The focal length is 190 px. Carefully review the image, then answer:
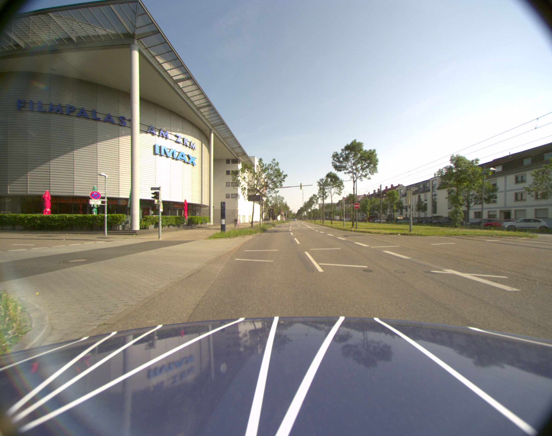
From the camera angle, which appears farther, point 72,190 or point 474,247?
point 72,190

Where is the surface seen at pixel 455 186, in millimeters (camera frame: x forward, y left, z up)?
(21024, -19552, 3445)

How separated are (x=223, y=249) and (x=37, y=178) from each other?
80.0ft

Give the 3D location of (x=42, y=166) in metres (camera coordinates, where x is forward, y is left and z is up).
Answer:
(20.29, 24.12, 5.27)

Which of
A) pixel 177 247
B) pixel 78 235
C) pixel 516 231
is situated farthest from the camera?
pixel 516 231

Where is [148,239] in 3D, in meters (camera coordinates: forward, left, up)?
(14.29, 9.35, -1.57)

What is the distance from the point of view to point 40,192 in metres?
20.2

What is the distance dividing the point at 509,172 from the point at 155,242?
5657 centimetres

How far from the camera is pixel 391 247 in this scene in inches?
478

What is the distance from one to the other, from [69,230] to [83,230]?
137 cm

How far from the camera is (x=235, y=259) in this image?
26.2 ft

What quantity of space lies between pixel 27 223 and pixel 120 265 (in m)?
19.4

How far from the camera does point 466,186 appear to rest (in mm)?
20584

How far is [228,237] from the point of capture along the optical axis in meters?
14.7

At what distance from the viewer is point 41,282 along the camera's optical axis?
482 cm

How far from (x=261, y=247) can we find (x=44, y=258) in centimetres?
871

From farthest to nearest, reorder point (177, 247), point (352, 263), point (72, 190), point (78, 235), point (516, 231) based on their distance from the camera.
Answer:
1. point (516, 231)
2. point (72, 190)
3. point (78, 235)
4. point (177, 247)
5. point (352, 263)

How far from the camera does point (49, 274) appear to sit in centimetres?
546

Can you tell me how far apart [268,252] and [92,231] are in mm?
17153

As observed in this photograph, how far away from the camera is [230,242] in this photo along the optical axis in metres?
13.2

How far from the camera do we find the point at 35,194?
20178mm

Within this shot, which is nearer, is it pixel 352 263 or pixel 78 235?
pixel 352 263

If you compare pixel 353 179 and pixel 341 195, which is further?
pixel 341 195
